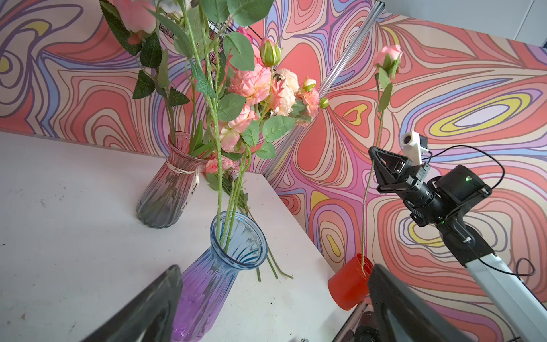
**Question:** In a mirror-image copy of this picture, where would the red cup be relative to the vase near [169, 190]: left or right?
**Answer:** Left.

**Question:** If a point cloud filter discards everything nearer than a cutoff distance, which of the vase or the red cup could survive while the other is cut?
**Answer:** The red cup.

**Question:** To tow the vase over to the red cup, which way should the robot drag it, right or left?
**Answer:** Right.

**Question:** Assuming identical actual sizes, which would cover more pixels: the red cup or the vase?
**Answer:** The vase.

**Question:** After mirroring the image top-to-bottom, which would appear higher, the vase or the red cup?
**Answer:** The red cup.

